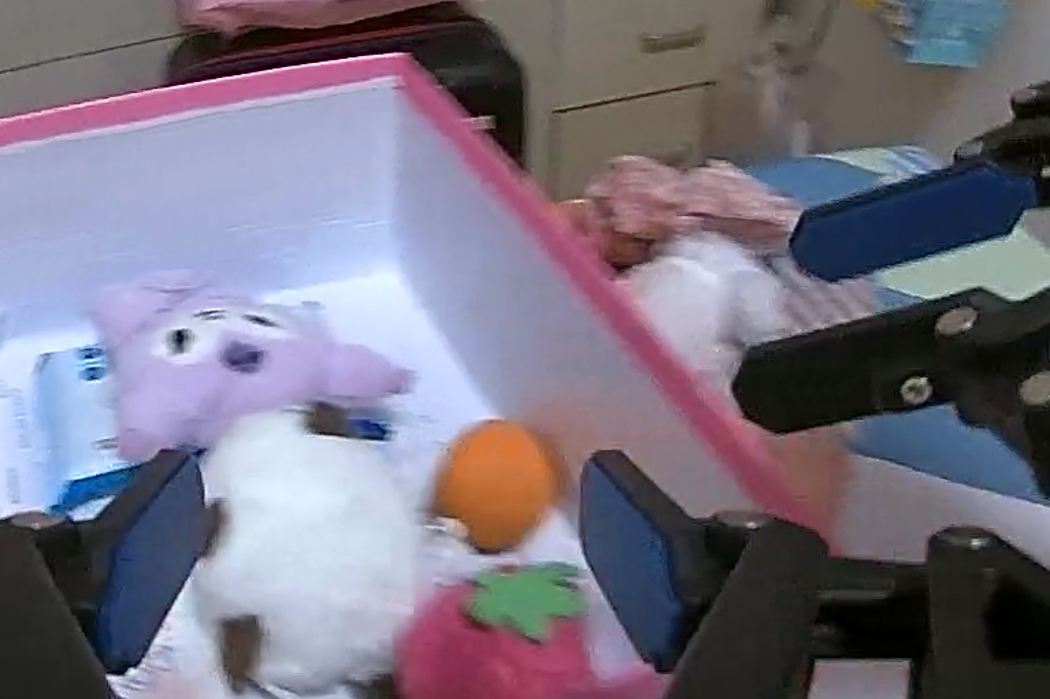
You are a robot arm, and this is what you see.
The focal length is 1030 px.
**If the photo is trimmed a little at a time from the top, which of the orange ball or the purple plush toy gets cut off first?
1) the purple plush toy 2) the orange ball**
1

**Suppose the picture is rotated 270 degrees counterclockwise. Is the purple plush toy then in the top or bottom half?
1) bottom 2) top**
2

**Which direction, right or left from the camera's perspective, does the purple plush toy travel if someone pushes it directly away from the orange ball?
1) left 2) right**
1

